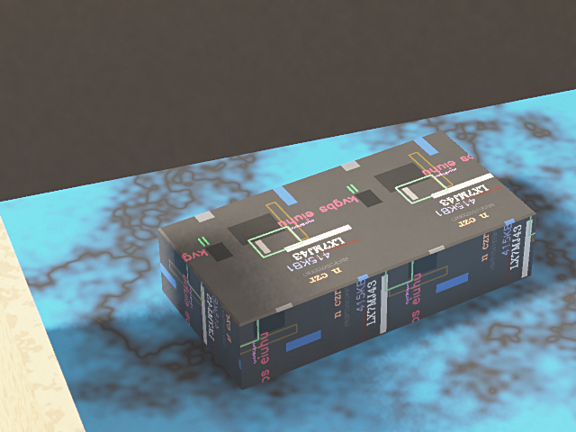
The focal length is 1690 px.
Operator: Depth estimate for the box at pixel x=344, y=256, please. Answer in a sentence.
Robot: Looking through the camera, the box at pixel x=344, y=256 is about 0.643 metres away.
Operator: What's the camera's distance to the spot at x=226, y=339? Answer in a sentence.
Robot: In camera coordinates, the spot at x=226, y=339 has a depth of 0.630 metres.
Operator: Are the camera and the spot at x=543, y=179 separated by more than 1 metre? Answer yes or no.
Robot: No.
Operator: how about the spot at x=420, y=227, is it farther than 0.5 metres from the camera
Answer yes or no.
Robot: Yes.
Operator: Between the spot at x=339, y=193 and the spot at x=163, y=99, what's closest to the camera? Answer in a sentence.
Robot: The spot at x=339, y=193 and the spot at x=163, y=99 differ in depth, and the closer of them is the spot at x=339, y=193.
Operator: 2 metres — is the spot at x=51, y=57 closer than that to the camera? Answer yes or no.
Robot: Yes.
